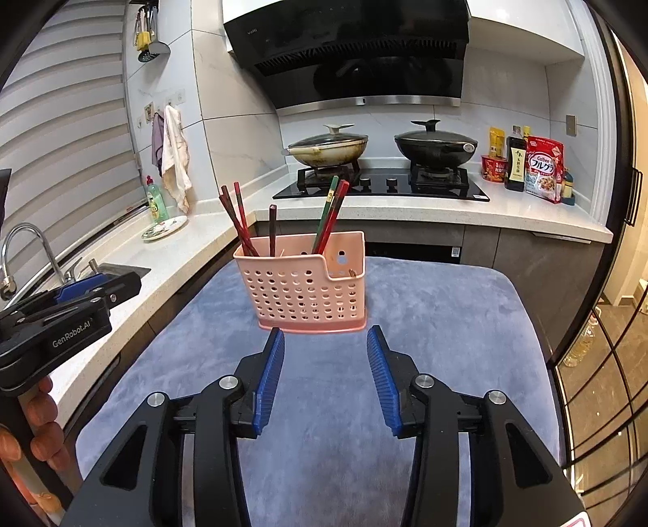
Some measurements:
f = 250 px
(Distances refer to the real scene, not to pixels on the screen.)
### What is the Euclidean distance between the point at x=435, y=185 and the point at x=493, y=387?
73.0 centimeters

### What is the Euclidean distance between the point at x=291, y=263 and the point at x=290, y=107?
107.0 centimeters

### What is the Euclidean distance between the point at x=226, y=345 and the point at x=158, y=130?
86.1 centimeters

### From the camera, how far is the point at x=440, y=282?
46.6 centimeters

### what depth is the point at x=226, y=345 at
39.0 centimeters

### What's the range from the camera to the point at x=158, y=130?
68.2 centimeters

